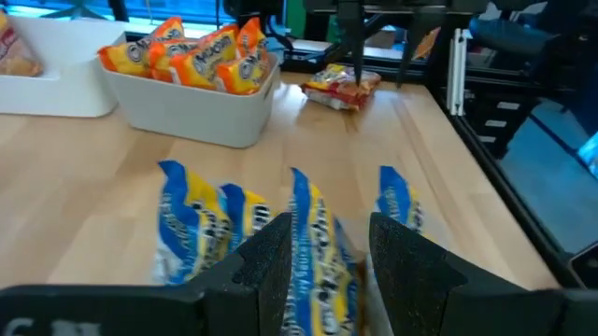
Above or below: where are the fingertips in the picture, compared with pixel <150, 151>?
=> In the picture, the fingertips are below pixel <150, 151>.
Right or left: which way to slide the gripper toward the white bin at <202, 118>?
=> That's left.
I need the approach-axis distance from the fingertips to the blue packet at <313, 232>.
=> I'd say 6.7 cm.
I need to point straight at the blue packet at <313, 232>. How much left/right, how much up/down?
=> Roughly 0.3 cm to the left and 4.5 cm down.
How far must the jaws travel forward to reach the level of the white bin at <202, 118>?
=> 26.8 cm along the approach axis.
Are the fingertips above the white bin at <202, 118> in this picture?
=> No.
